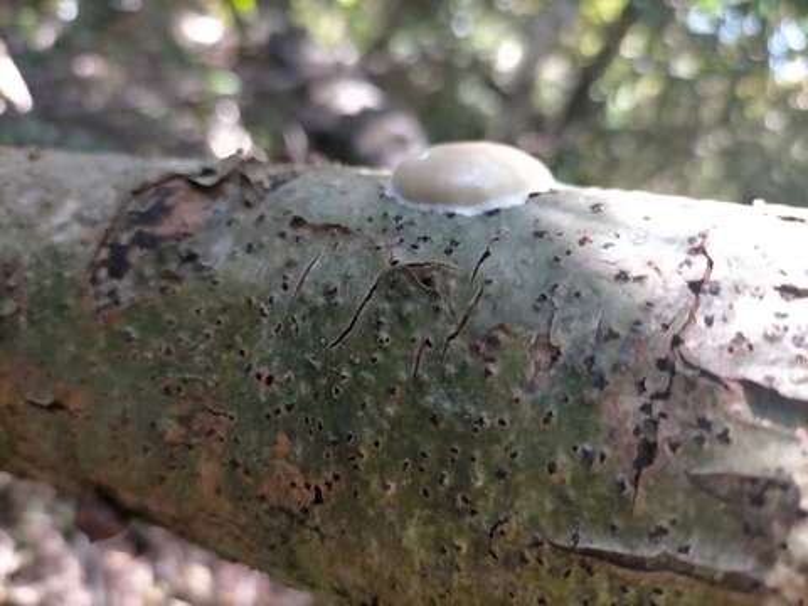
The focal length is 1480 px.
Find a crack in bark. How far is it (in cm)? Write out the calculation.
Location: (672, 371)
Edges: (632, 509), (706, 233)
Size in pixels = √((706 - 632)² + (509 - 233)²) = 286 px
Actual size ≈ 4.6 cm
Distance = focal length · actual size / size in pixels = 1480 · 4.6 / 286 = 23.8 cm
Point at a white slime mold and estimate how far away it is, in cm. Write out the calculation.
Location: (470, 179)
Edges: (391, 184), (551, 174)
Size in pixels = √((551 - 391)² + (184 - 174)²) = 160 px
Actual size ≈ 3.0 cm
Distance = focal length · actual size / size in pixels = 1480 · 3.0 / 160 = 27.8 cm
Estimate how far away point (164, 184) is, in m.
0.31
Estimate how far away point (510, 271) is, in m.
0.26
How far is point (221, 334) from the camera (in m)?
0.28
